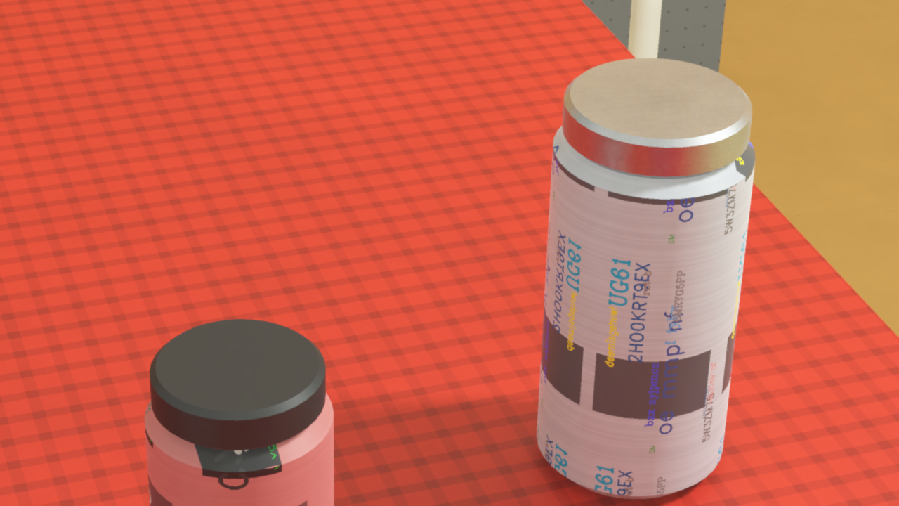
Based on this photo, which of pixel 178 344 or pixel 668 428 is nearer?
pixel 178 344

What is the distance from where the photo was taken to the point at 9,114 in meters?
1.026

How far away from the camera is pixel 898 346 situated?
0.873m

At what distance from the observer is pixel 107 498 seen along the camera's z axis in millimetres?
775

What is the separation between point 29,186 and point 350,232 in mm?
150

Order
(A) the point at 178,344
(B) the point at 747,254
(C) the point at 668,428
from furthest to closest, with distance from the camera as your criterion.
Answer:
1. (B) the point at 747,254
2. (C) the point at 668,428
3. (A) the point at 178,344

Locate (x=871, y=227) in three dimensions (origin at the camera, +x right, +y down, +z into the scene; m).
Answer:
(0.426, -0.026, 2.155)

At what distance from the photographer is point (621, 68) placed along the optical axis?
29.41 inches

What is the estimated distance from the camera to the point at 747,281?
0.913 meters

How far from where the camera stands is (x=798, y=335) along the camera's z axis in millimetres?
878

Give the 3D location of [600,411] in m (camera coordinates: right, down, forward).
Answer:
(0.054, 0.056, 0.759)

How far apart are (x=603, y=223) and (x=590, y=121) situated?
3.5 cm

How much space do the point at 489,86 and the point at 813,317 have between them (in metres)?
0.244

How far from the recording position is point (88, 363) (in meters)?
0.848

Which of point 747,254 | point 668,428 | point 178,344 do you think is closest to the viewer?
point 178,344

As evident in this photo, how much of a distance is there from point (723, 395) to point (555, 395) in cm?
6.1

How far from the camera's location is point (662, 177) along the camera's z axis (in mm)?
709

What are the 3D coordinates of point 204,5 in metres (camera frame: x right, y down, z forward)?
(-0.130, -0.131, 1.136)

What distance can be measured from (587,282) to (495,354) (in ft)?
0.432

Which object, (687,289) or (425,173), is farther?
(425,173)

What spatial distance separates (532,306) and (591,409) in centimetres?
13.7

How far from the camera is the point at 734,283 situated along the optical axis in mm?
746
